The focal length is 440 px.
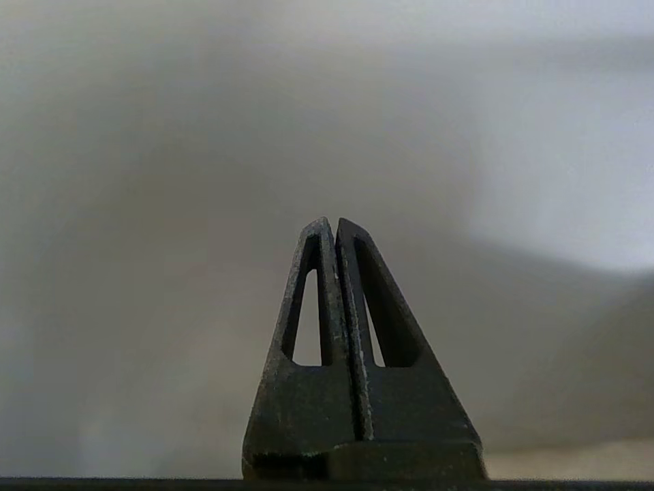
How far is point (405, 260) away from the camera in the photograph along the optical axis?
53.2 cm

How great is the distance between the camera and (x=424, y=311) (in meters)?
0.587

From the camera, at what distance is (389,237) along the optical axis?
513mm

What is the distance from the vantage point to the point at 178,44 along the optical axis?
1.260 feet

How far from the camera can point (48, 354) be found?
73.9 centimetres

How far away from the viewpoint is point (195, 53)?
391 mm

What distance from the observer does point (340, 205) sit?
492mm
